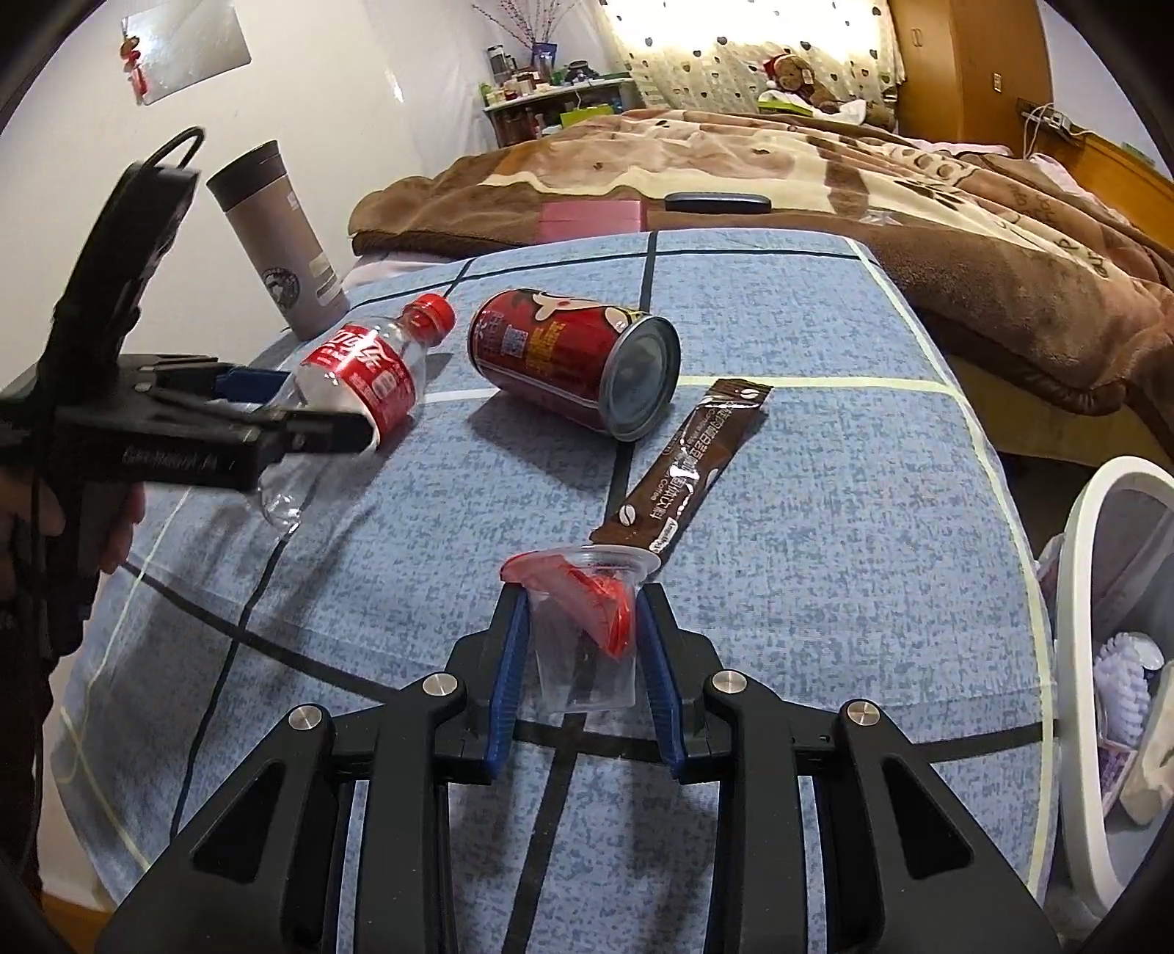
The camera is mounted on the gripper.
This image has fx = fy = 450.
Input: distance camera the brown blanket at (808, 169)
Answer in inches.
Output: Looks like 22.2 inches.
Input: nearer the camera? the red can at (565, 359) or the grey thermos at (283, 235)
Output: The red can is closer to the camera.
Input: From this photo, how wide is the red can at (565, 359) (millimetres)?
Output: About 46 millimetres across.
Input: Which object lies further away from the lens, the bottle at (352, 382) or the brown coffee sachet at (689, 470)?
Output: The bottle is further.
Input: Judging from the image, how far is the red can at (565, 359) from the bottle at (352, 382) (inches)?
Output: ~4.0 inches
